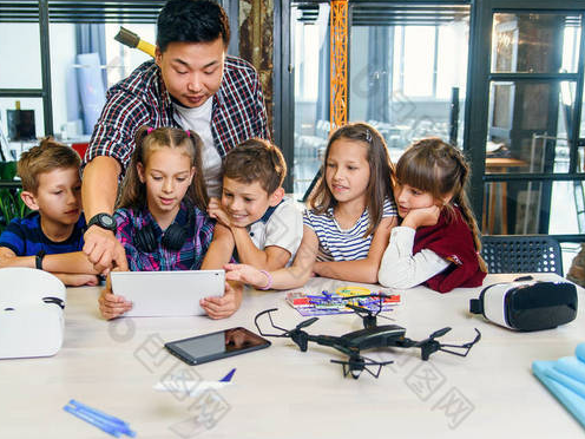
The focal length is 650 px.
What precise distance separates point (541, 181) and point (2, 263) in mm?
2826

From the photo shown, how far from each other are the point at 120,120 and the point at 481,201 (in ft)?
7.45

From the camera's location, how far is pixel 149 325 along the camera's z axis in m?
1.45

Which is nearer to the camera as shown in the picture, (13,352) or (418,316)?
(13,352)

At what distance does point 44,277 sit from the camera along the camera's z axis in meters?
1.35

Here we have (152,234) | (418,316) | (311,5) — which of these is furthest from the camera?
(311,5)

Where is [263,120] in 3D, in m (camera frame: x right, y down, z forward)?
(-0.10, -0.33, 2.16)

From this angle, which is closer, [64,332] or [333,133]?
[64,332]

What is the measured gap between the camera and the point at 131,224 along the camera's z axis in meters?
1.84

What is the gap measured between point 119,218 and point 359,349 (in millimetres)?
883

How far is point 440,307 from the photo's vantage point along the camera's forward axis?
1624 millimetres

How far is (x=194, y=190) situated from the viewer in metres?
1.92

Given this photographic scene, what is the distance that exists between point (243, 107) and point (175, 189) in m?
0.47

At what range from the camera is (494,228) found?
364cm

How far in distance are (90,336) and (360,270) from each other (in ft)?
2.61

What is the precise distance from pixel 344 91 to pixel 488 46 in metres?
0.77

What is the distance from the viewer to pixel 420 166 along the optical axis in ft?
6.24

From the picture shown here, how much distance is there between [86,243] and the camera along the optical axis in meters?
1.49

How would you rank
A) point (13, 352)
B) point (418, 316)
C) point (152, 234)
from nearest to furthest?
point (13, 352) < point (418, 316) < point (152, 234)

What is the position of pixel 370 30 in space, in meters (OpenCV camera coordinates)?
(0.42, -1.02, 3.55)

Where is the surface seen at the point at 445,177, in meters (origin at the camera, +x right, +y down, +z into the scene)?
(0.45, -0.12, 1.91)

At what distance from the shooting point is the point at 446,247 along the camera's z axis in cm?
181

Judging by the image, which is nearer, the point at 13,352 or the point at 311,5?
the point at 13,352
